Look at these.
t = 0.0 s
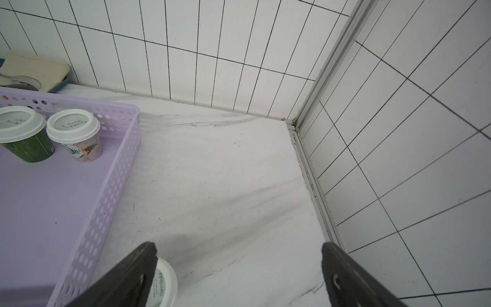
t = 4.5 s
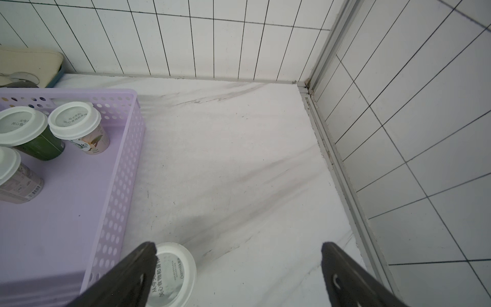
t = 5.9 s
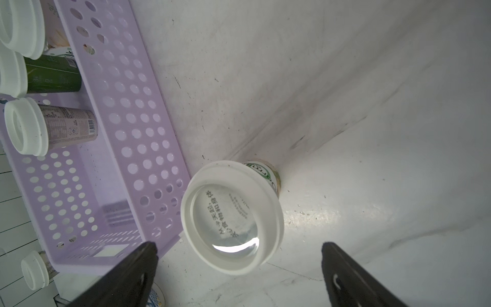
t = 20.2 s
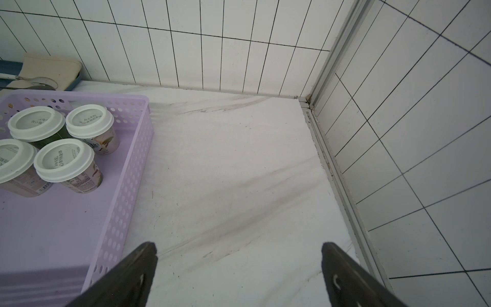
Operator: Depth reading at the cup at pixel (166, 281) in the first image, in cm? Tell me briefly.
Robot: Approximately 19.8 centimeters.
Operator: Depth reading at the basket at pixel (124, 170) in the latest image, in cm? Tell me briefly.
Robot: 26.4 centimeters.
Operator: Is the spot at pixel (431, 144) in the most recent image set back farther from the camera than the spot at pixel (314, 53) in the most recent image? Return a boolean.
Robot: false
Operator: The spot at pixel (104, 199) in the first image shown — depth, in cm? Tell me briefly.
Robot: It's 24.7 centimeters away.
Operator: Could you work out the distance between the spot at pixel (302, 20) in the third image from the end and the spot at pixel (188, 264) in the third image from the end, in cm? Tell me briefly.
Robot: Somewhere around 55.2 centimeters.
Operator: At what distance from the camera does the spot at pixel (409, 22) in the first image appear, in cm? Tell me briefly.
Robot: 31.7 centimeters from the camera.
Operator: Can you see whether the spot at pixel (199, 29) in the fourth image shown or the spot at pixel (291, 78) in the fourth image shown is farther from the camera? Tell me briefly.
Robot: The spot at pixel (291, 78) in the fourth image shown.
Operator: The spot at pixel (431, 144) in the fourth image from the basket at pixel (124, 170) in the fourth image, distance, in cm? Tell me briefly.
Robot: Straight line: 48.8 centimeters.
